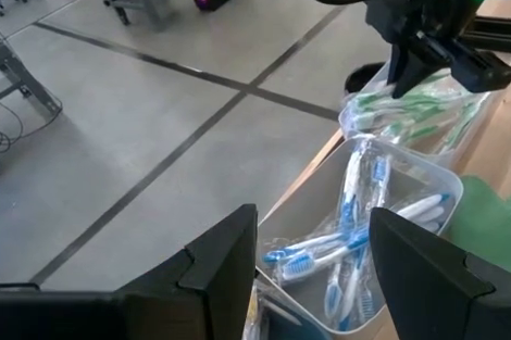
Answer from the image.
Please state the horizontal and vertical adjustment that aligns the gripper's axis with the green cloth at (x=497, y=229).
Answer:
Right: 20.8 centimetres and down: 12.7 centimetres.
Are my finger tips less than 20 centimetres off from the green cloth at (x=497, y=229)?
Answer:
No.
